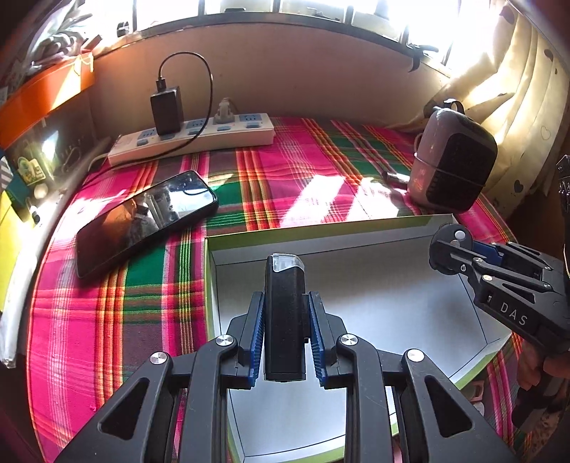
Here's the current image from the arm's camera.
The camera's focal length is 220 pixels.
1. depth of the spot at pixel (359, 329)
In cm, please. Answer in JSON.
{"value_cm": 14.3}
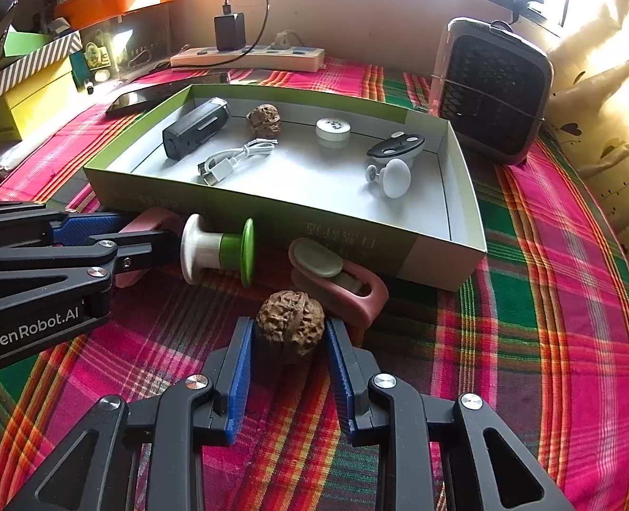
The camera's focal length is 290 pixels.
2. depth of the spot at pixel (136, 86)
In cm, please. Answer in JSON.
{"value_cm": 34.3}
